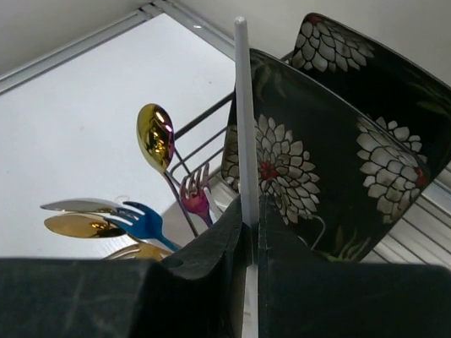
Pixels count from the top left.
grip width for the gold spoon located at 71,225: 1.7cm
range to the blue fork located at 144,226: 24.4cm
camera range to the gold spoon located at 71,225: 21.2cm
